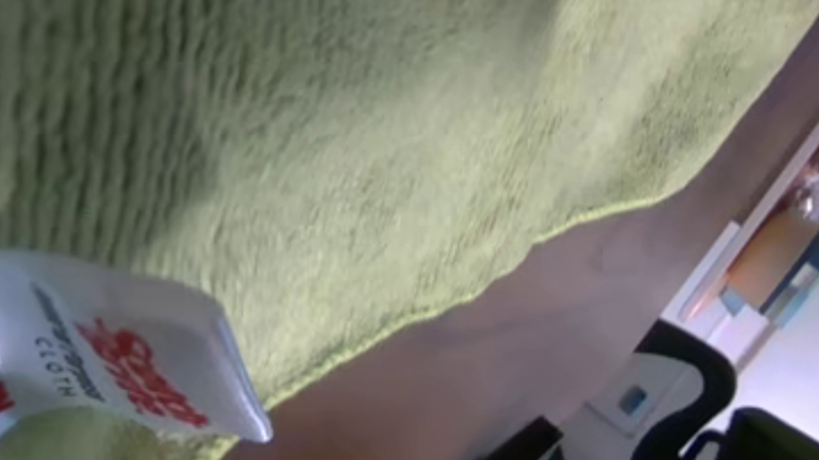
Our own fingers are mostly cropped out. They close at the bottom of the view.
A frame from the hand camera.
Prompt: Does the cloth at column 228, row 23 sit on the left-hand side of the gripper in this picture? Yes or no?
Response: yes

Prompt: What's the tool-frame vertical offset between the gripper's line and the cloth at column 228, row 23 (cm)? No need to be exact. Write numbers in words.
Response: up: five centimetres

